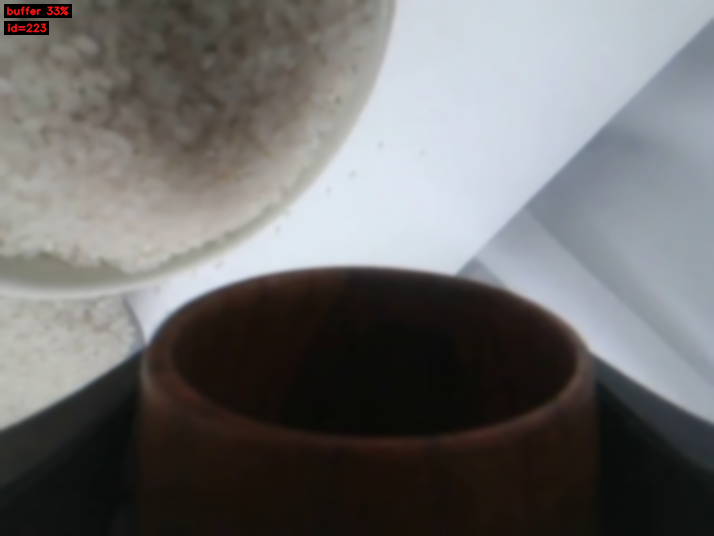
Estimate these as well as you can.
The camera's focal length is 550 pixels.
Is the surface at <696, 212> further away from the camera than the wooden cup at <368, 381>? Yes.
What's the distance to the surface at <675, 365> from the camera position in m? 0.477 metres.
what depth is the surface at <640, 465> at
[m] 0.079 metres.
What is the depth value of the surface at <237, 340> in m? 0.116 metres.
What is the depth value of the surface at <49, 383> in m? 0.185 metres.
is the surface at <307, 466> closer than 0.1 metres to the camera Yes.
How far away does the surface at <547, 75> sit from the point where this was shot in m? 0.359 metres.
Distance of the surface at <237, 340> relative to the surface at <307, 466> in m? 0.057 metres.
